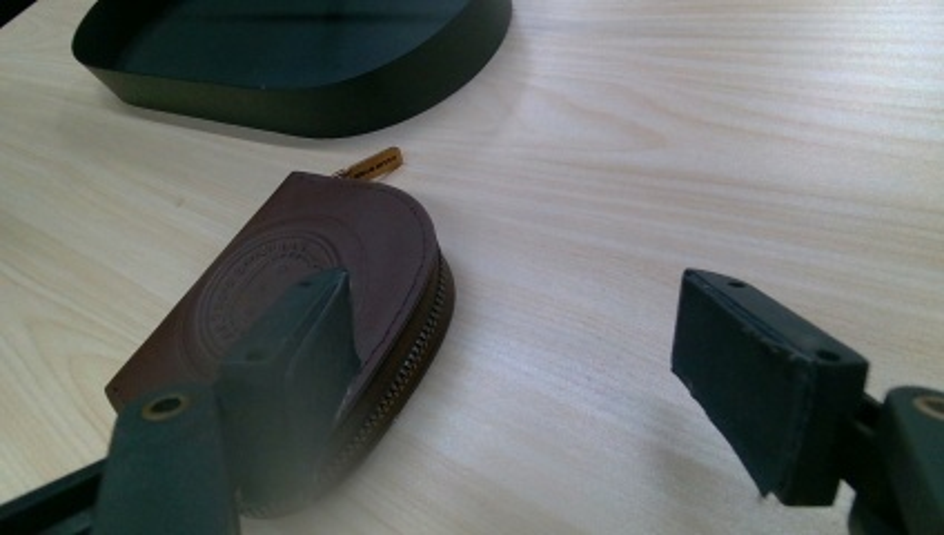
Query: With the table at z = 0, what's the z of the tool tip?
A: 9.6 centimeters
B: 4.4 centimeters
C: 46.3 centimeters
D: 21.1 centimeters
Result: B: 4.4 centimeters
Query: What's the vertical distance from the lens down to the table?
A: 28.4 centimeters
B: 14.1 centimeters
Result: B: 14.1 centimeters
